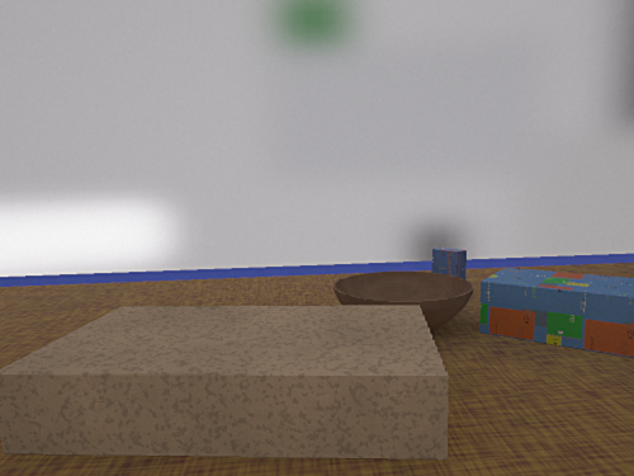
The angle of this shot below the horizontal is 7°.
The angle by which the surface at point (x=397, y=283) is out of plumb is 30°.
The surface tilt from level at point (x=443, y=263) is 90°.
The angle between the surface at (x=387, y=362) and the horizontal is 0°.
